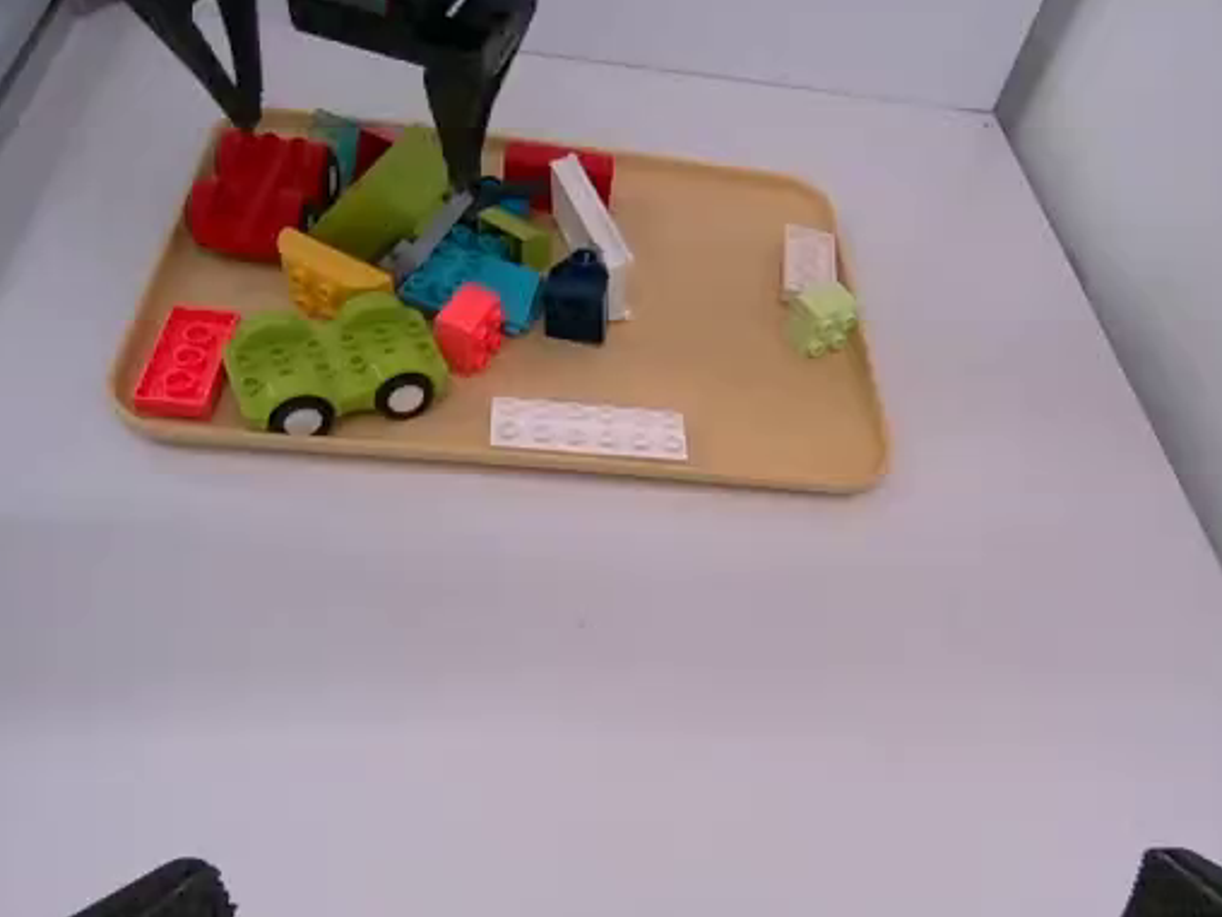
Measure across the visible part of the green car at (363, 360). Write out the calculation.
Physical size ~ 9.4 cm
Endpoints: (231, 387), (437, 346)
Size in the image = sqrt((437 - 231)**2 + (387 - 346)**2) = 210 px
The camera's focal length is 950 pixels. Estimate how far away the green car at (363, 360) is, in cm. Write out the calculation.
Depth = focal length * physical size / size in the image = 950 * 9.4 / 210 = 42.5 cm
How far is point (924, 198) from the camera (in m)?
0.66
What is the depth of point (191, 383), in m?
0.43
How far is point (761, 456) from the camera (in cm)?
48.6
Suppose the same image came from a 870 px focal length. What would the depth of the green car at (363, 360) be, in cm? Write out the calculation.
Depth = focal length * physical size / size in the image = 870 * 9.4 / 210 = 38.9 cm
